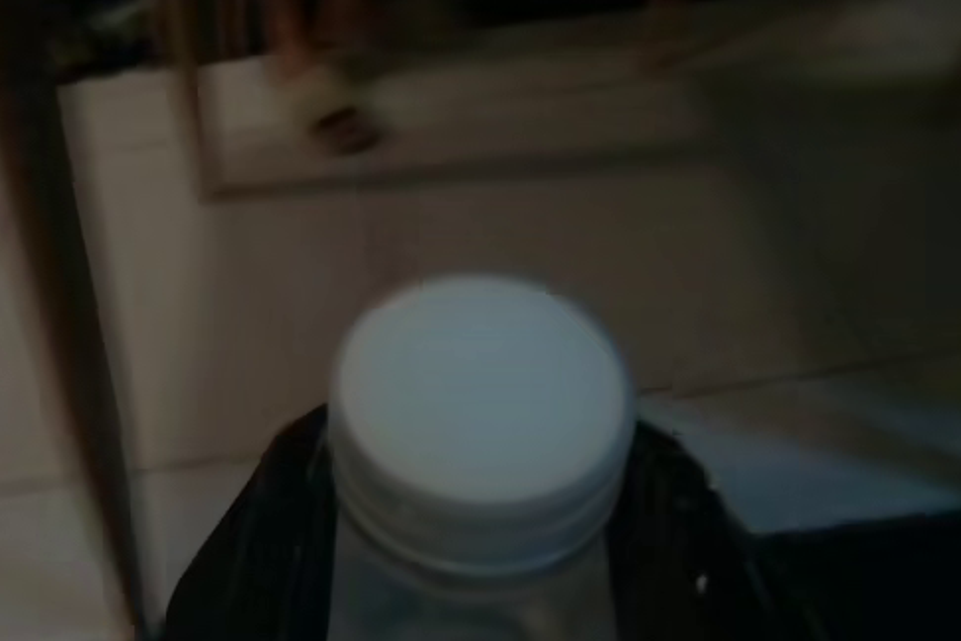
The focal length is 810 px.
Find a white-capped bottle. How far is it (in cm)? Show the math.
Pixel: (479, 454)
Edge pixels: (340, 512), (607, 518)
Size in the image = √((607 − 340)² + (518 − 512)²) = 267 px
Physical size ≈ 2.6 cm
Distance from the camera = focal length × physical size ÷ size in the image = 810 × 2.6 ÷ 267 = 7.9 cm
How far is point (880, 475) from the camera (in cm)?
87.8
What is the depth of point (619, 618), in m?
0.084
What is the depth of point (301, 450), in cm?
8.5
